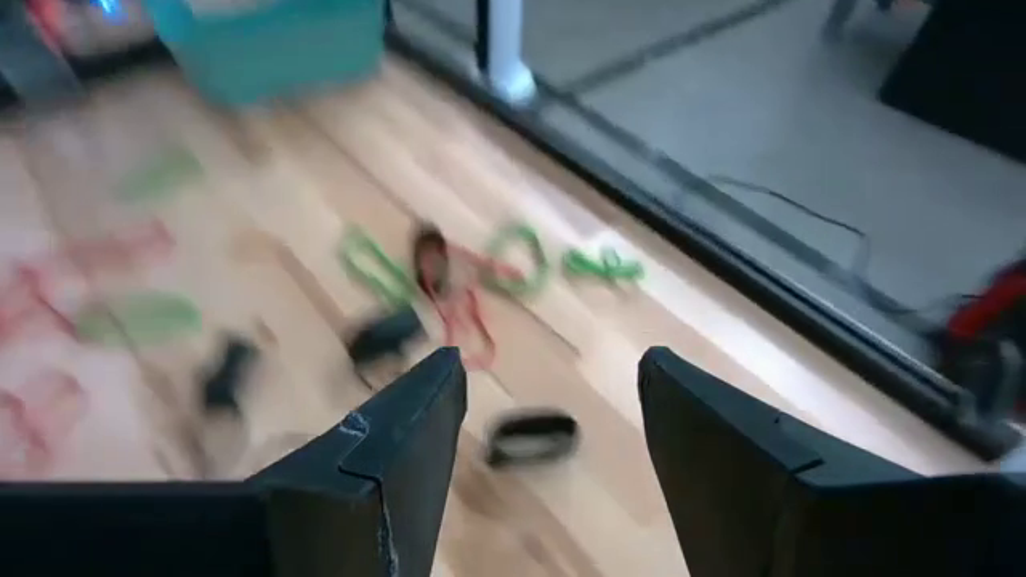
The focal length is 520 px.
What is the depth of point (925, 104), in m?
2.000
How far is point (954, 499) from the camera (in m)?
0.041
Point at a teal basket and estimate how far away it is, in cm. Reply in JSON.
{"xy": [279, 50], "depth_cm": 46.4}
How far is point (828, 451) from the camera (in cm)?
6.5
